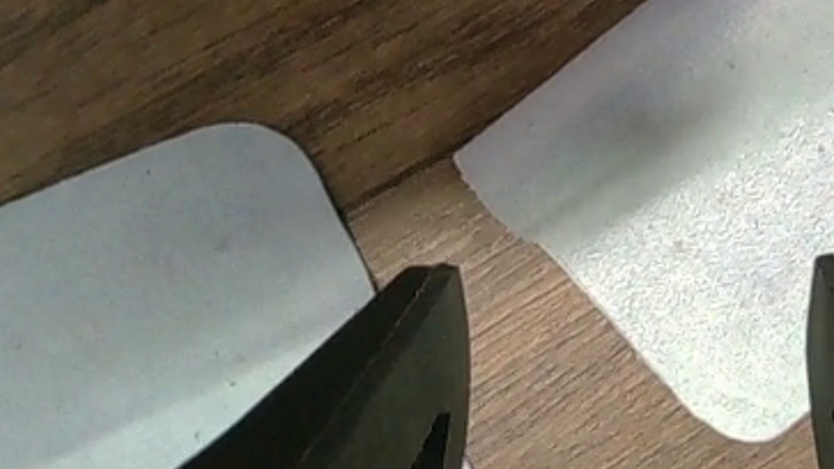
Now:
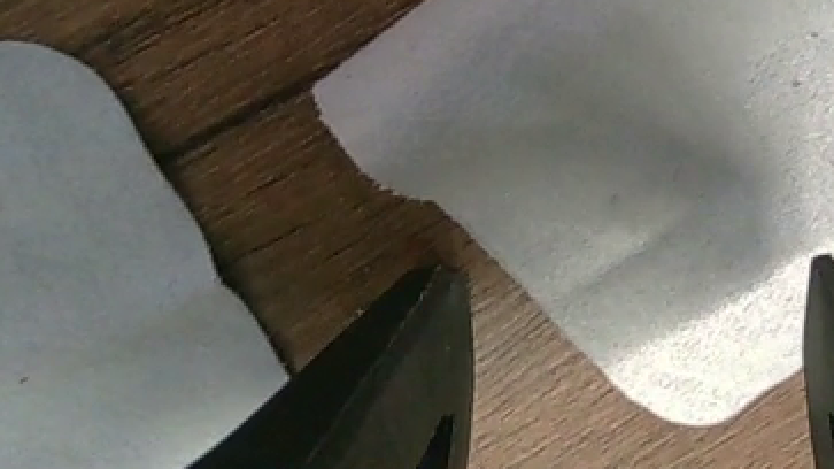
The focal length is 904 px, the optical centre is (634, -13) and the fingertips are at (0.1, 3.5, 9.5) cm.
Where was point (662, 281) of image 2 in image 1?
[719, 313]
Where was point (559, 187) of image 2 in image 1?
[636, 235]
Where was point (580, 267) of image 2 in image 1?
[653, 301]
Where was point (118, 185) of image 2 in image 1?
[308, 230]
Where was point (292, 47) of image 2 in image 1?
[438, 124]
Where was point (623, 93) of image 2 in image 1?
[686, 159]
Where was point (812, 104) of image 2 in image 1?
out of view
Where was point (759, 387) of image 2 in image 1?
[802, 409]
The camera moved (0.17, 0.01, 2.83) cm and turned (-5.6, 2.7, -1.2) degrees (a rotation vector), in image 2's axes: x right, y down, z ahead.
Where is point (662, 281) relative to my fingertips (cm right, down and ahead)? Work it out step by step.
In image 1: (719, 313)
Lens distortion: small
Corrected for the turn = (719, 313) rotated by (5.6, -2.7, 1.2) degrees = (669, 217)
Parallax in y = 217 - 281 = -64 px
Pixels from centre = 217 - (-13) = 230 px
Depth = (focal length * move down - pixels from centre * move ahead) / parallax = (904 * 0.01 - 230 * 2.83) / (-64) = (9.04 - 650.9) / (-64) = -641.86 / (-64) = 10.0 cm
Right of the camera = (x - centre x) * depth / focal length = (662 - 634) * 10.0 / 904 = 0.3 cm
Down from the camera = (y - centre y) * depth / focal length = (281 - (-13)) * 10.0 / 904 = 3.3 cm
From the fingertips = (right, down, depth) - fingertips = (0.3, 3.3, 10.0) - (0.1, 3.5, 9.5) = (0.2, -0.2, 0.5) cm
Would closing now pinch that exact spot? maybe
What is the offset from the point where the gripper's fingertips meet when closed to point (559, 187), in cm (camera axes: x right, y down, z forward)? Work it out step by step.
In image 1: (636, 235)
Lens distortion: small
Corrected for the turn = (636, 235) rotated by (5.6, -2.7, 1.2) degrees = (590, 142)
Parallax in y = 142 - 187 = -45 px
Pixels from centre = 142 - (-13) = 155 px
Depth = (focal length * move down - pixels from centre * move ahead) / parallax = (904 * 0.01 - 155 * 2.83) / (-45) = (9.04 - 438.65) / (-45) = -429.61 / (-45) = 9.5 cm
Right of the camera = (x - centre x) * depth / focal length = (559 - 634) * 9.5 / 904 = -0.8 cm
Down from the camera = (y - centre y) * depth / focal length = (187 - (-13)) * 9.5 / 904 = 2.1 cm
From the fingertips = (right, down, depth) - fingertips = (-0.8, 2.1, 9.5) - (0.1, 3.5, 9.5) = (-0.9, -1.4, 0.0) cm
Would closing now pinch that exact spot? maybe
